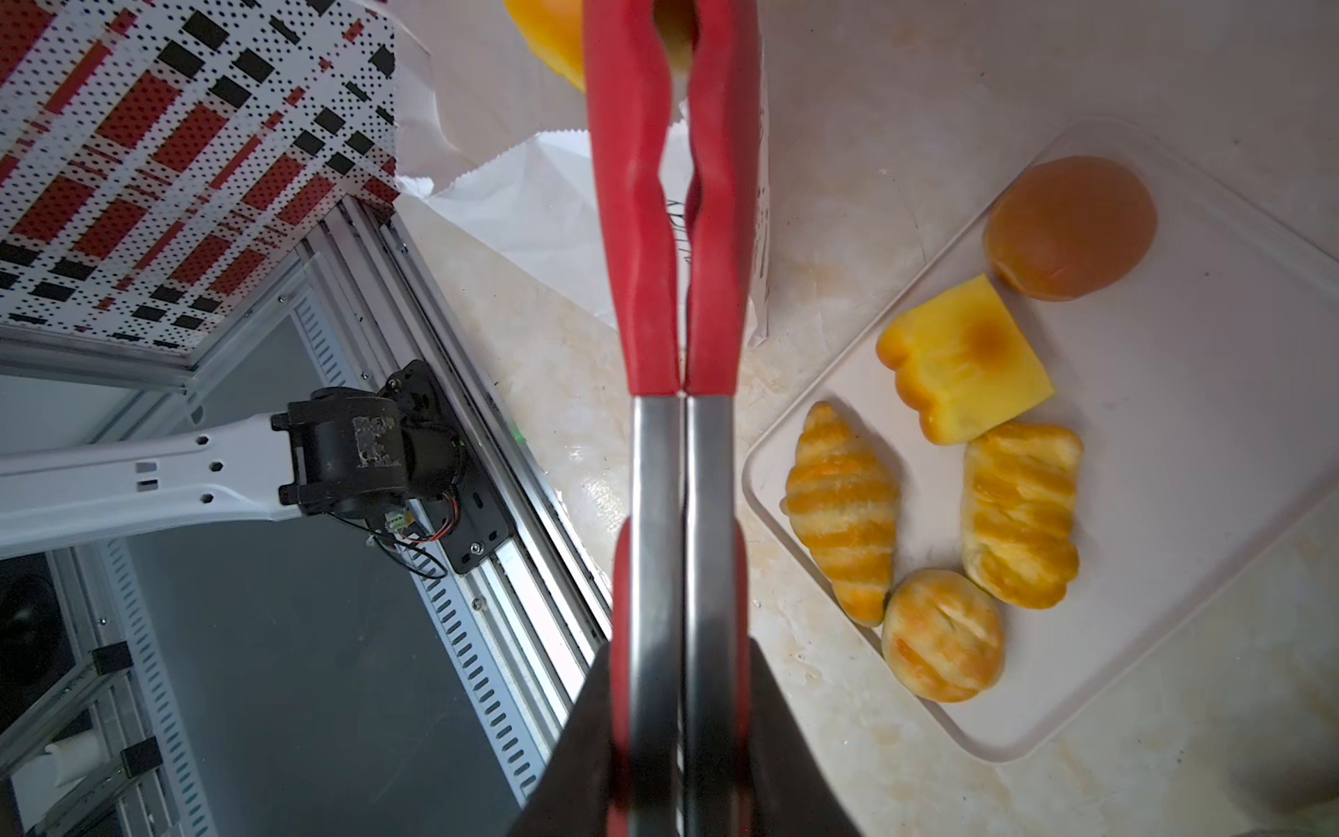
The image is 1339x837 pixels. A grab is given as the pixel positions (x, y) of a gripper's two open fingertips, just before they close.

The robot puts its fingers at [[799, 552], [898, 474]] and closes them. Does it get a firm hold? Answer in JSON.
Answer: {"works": true}

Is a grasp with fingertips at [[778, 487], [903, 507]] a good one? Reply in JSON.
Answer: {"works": true}

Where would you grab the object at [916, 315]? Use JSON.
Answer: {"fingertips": [[946, 503], [1053, 417]]}

